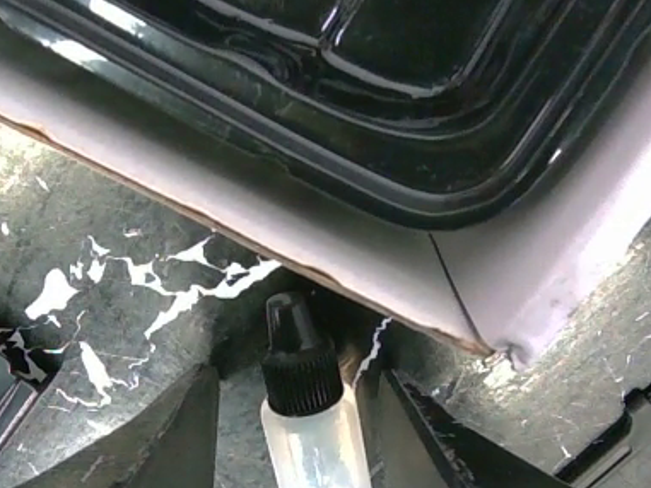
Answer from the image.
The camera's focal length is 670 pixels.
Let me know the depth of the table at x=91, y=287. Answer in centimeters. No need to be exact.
15 cm
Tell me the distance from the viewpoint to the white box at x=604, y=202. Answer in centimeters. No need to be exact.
7 cm
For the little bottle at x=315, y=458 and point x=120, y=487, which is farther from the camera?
the little bottle at x=315, y=458
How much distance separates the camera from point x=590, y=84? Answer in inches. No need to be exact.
3 in
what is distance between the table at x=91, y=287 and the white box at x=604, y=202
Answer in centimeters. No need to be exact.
11 cm
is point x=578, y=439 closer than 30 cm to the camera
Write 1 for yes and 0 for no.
1
